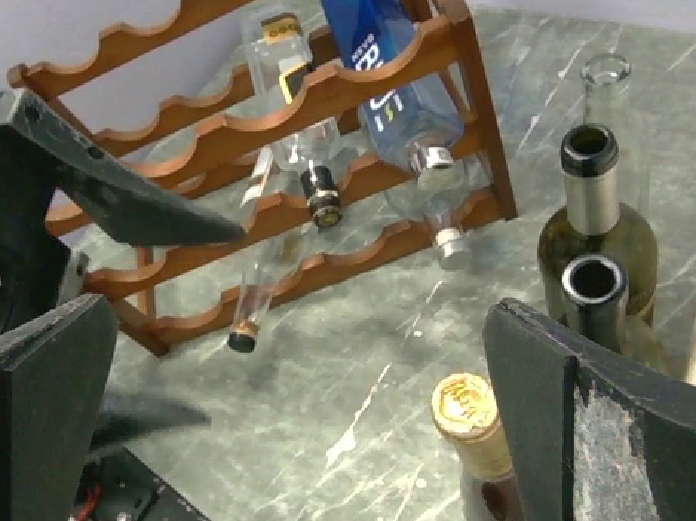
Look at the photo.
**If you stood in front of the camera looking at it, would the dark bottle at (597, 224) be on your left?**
Yes

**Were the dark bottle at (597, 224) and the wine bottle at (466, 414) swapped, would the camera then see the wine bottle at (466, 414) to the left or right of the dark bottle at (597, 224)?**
Right

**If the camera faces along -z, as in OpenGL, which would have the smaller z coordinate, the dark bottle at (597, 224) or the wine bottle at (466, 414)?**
The dark bottle

